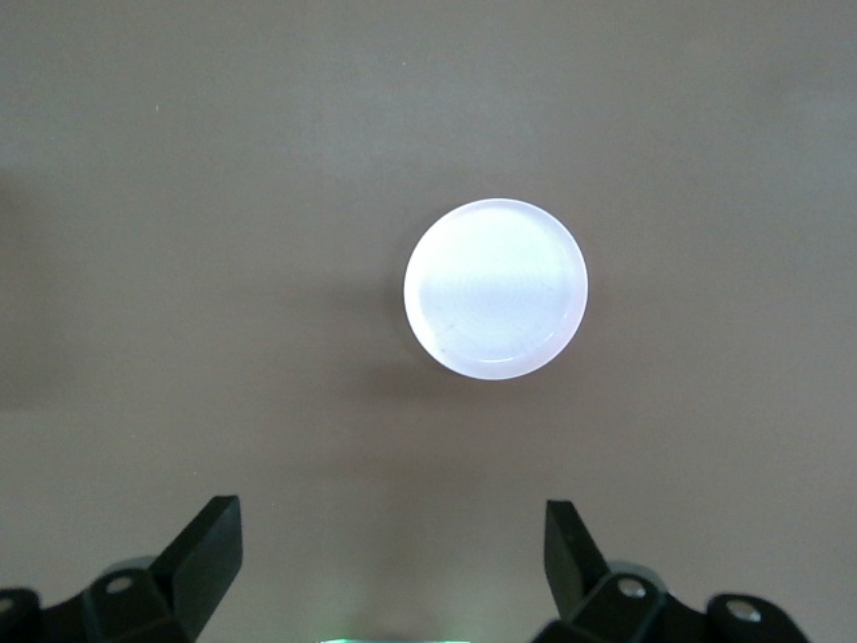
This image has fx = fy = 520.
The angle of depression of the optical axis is 77°.
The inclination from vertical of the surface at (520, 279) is 89°.
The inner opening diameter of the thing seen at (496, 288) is 171 mm.
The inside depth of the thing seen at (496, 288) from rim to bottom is 11 mm.
